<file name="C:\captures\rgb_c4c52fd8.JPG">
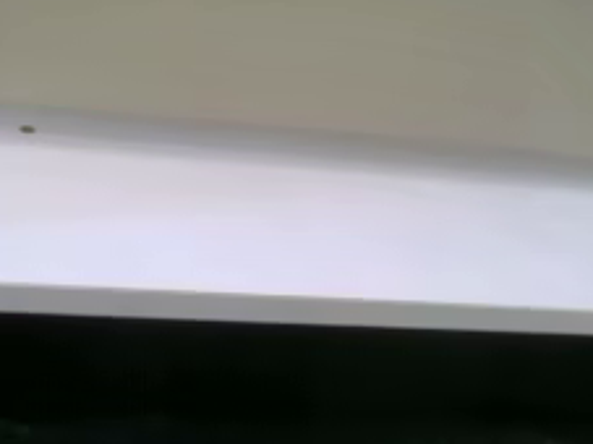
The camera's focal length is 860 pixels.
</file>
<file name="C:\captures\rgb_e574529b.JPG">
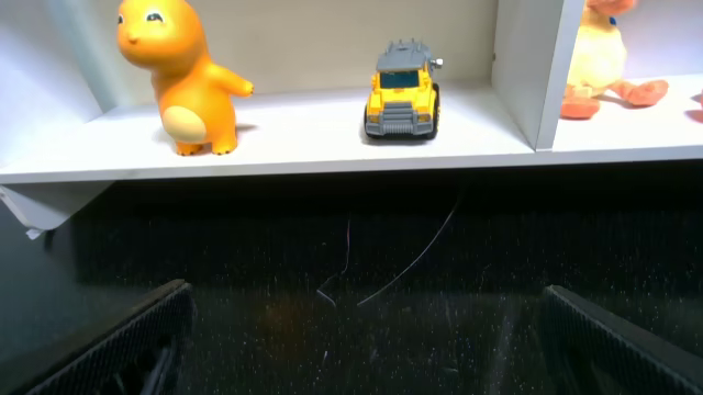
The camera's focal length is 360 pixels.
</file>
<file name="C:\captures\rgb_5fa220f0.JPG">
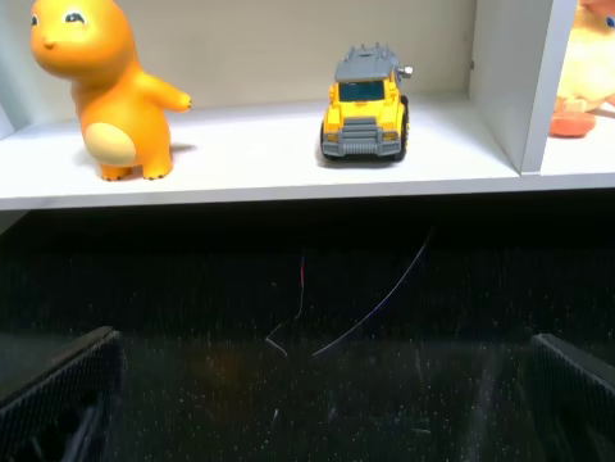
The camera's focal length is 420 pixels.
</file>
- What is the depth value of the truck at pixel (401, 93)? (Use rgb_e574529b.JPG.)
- 29 cm.
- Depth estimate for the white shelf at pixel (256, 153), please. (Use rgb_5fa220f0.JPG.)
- 36 cm.
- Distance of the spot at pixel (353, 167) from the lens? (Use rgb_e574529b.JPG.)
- 30 cm.
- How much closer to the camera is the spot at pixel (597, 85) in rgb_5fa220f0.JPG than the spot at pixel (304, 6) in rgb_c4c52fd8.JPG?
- 17 cm.
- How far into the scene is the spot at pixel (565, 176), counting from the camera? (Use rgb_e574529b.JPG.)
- 41 cm.
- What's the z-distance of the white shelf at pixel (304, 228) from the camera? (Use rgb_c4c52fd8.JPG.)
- 39 cm.
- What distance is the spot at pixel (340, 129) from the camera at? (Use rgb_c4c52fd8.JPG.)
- 52 cm.
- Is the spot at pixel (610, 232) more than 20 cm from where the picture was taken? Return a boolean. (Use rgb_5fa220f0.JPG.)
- True
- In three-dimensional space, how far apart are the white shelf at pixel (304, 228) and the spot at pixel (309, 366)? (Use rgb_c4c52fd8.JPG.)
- 10 cm.
